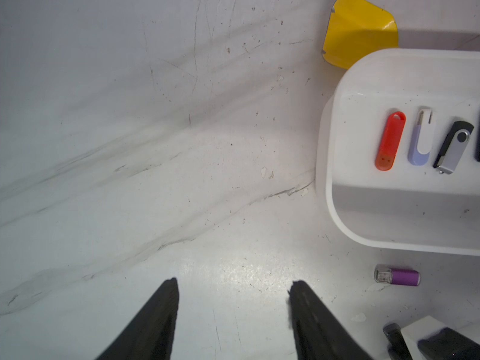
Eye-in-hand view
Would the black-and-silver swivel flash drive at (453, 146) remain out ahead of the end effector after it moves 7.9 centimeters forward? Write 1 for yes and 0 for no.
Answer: 1
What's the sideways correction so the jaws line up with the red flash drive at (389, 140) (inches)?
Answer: Right: 7.0 inches
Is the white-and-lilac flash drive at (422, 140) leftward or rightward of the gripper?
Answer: Right
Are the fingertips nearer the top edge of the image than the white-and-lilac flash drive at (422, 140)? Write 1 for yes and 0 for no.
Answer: 0
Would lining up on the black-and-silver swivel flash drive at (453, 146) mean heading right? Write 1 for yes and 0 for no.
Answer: 1
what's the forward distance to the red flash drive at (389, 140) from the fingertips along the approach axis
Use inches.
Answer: 6.5 inches
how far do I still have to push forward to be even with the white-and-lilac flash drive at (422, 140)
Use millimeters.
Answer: 160 millimeters
